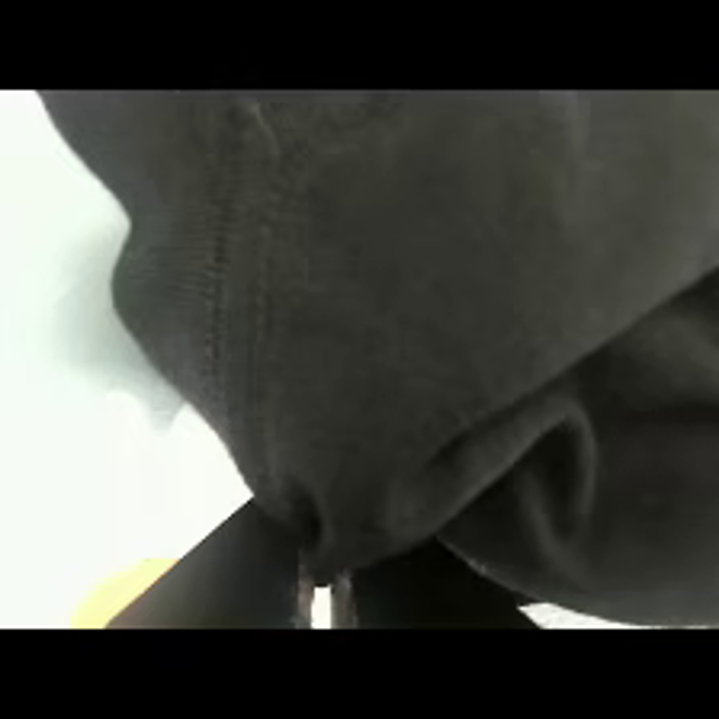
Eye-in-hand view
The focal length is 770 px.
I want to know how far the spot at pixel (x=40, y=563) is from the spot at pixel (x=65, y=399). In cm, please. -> 3.9 cm
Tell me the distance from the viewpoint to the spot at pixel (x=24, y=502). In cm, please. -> 17.0 cm
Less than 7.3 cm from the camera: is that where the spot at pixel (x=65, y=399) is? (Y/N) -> N
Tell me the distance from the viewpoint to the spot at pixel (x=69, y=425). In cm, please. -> 17.0 cm
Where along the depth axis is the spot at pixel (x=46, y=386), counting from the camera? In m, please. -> 0.166 m
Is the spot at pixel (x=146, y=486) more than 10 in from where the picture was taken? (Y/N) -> N
